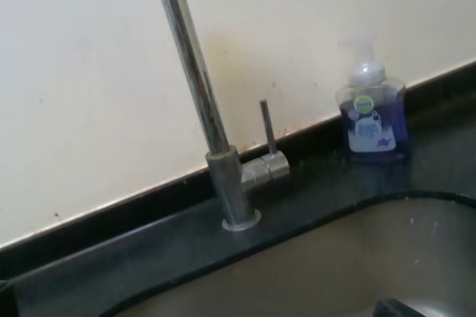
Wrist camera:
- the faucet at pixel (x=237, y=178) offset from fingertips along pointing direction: 30.4 cm
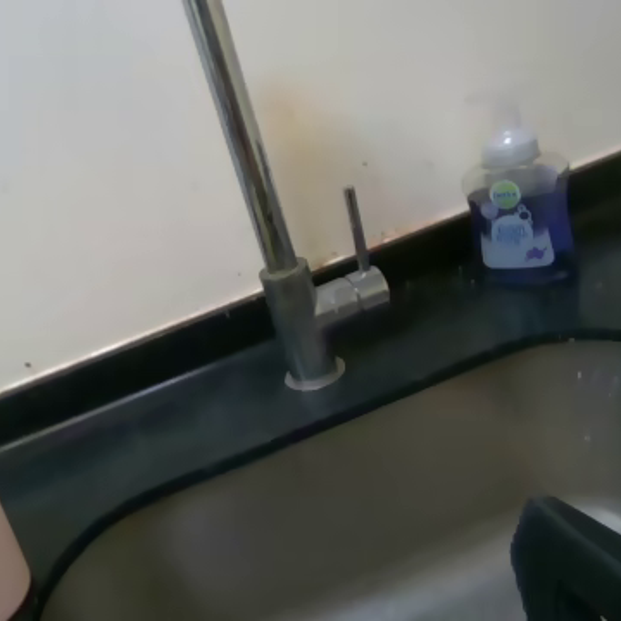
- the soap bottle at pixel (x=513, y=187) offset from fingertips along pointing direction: 38.6 cm
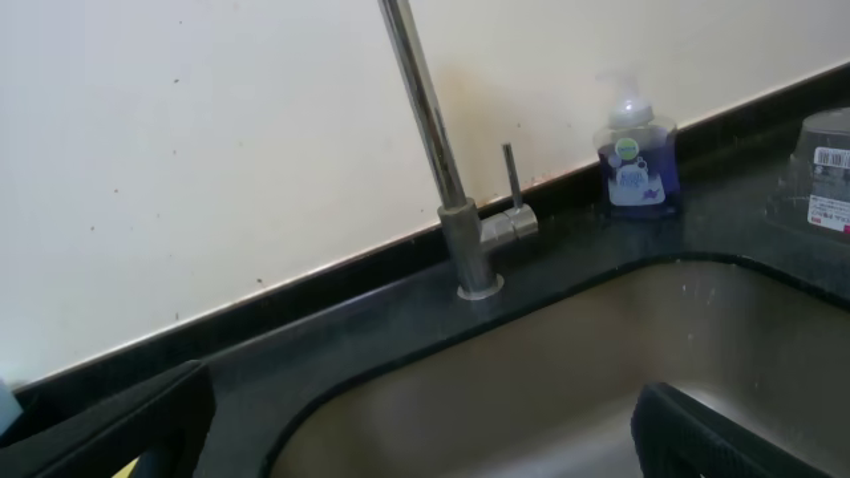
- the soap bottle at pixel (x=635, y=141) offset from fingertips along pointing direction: 38.5 cm
